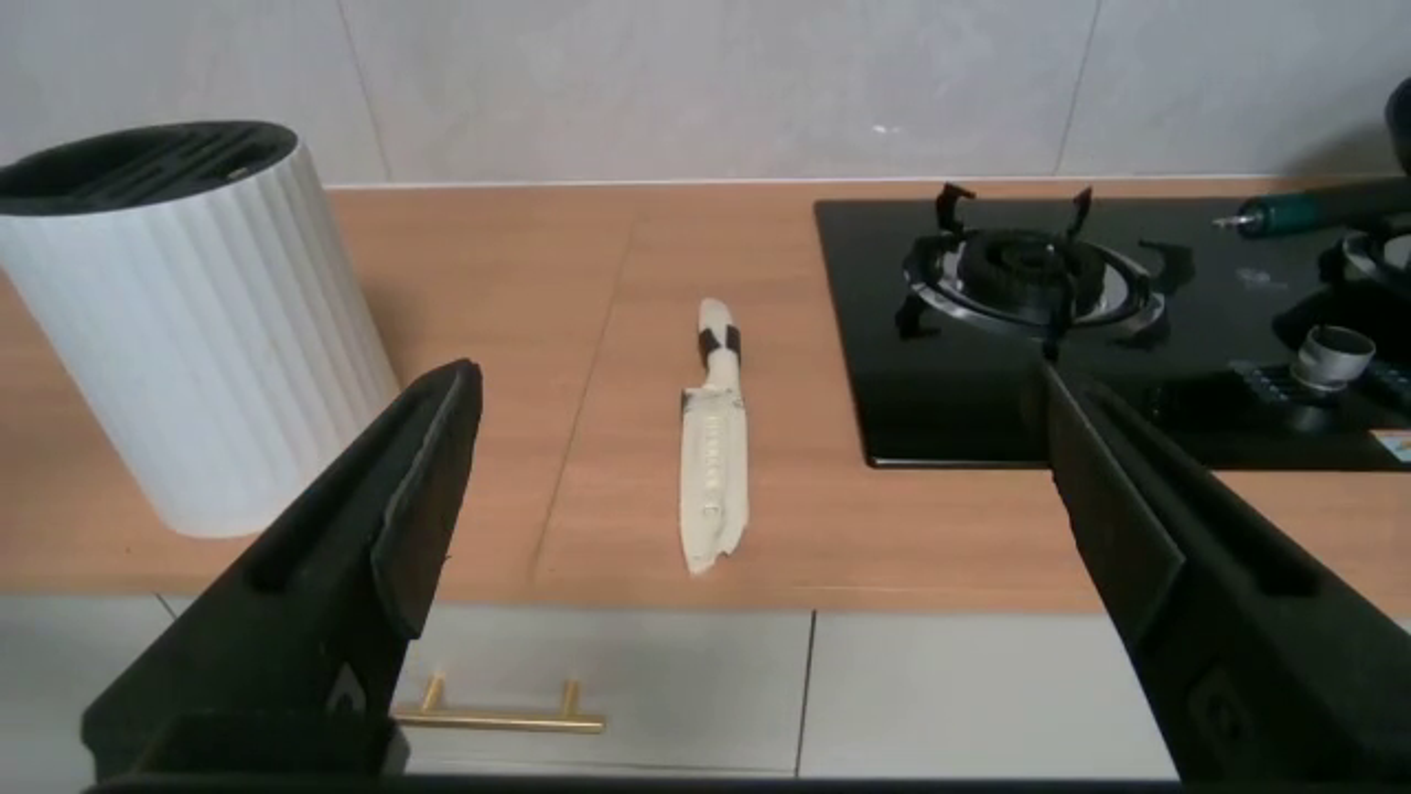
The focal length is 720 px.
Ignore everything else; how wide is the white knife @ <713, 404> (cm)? The white knife @ <713, 404>: about 4.0cm.
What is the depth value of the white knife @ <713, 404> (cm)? Close to 48.8cm.
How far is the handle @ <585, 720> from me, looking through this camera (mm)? The depth is 486mm.
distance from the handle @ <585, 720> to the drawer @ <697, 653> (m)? Around 0.092m.
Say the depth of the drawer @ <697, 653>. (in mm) It's about 472mm away.
